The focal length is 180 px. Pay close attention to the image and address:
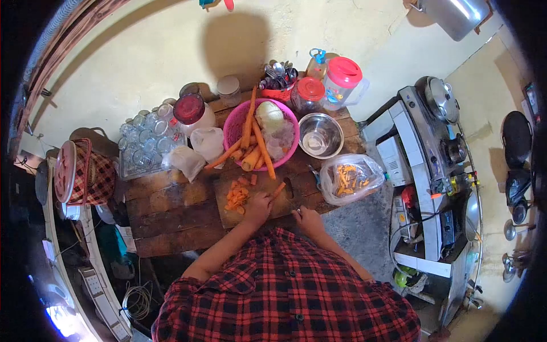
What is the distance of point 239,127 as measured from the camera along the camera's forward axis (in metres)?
0.657

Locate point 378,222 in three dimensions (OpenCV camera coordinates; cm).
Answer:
(98.2, 54.5, 144.6)

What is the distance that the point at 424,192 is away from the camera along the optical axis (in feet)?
3.190

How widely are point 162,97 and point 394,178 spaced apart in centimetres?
195.2

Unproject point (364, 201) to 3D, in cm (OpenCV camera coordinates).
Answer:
(81.0, 32.1, 147.2)

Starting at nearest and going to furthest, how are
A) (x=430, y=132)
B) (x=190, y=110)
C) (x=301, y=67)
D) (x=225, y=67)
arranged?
(x=190, y=110)
(x=225, y=67)
(x=301, y=67)
(x=430, y=132)

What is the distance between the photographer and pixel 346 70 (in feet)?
1.679

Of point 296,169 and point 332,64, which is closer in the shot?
point 332,64

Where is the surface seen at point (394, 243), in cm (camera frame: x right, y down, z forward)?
(121.7, 79.0, 139.3)

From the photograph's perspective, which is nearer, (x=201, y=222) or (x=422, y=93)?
(x=201, y=222)

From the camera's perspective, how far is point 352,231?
4.644 ft

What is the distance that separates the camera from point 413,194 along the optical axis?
48.49 inches

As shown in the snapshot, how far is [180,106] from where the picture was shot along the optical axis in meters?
0.471

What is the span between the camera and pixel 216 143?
1.765ft

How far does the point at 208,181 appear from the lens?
61.1cm

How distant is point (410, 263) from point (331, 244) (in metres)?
1.517

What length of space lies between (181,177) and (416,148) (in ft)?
4.837

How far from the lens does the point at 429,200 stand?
36.38 inches

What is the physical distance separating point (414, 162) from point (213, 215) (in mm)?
1351

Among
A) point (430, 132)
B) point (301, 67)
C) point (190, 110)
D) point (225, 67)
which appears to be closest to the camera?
point (190, 110)

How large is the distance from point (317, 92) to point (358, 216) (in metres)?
1.271

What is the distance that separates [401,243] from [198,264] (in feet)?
6.190

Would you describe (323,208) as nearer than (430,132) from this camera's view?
Yes
